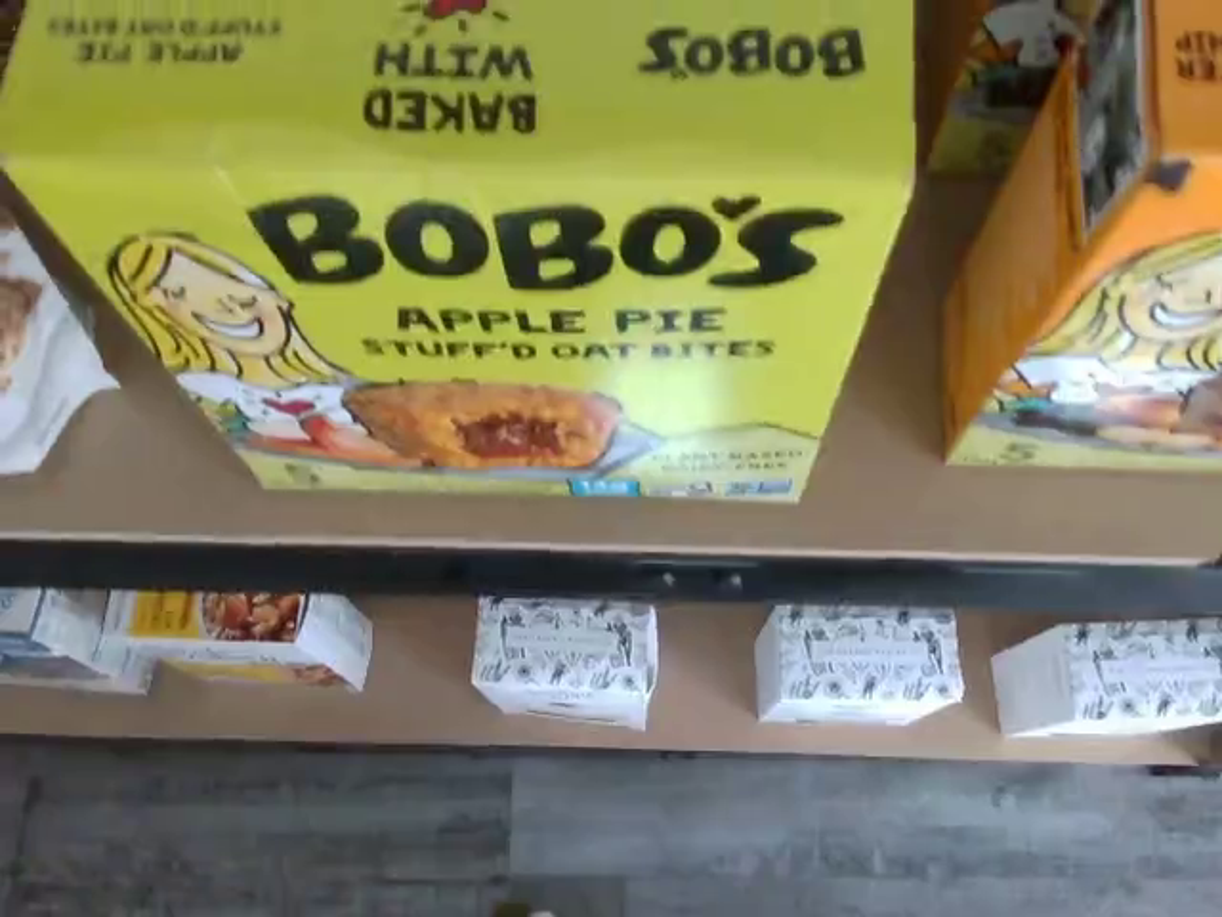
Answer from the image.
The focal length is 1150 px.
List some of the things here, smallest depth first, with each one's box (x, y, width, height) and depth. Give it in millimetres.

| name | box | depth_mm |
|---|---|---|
| yellow snack box | [0, 0, 915, 502] | 209 |
| yellow snack box | [947, 0, 275, 470] | 244 |
| yellow snack box | [928, 0, 170, 174] | 315 |
| yellow and white box | [0, 210, 116, 264] | 323 |
| yellow and white box | [993, 619, 229, 118] | 770 |
| yellow and white box | [105, 592, 267, 100] | 781 |
| yellow and white box | [754, 606, 210, 120] | 782 |
| yellow and white box | [472, 598, 187, 132] | 785 |
| yellow and white box | [0, 588, 155, 107] | 809 |

